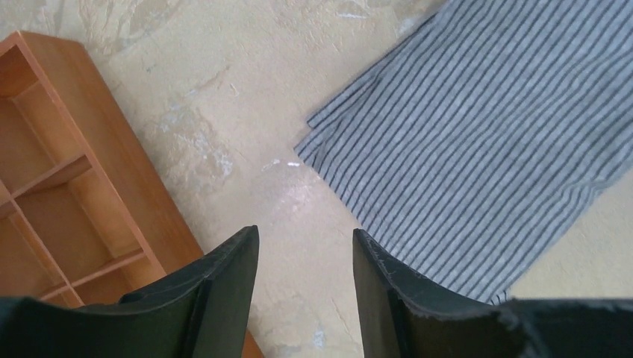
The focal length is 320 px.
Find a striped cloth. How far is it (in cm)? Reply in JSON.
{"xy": [469, 145], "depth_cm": 22.5}
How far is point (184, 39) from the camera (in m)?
0.244
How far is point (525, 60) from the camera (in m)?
0.209
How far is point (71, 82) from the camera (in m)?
0.233
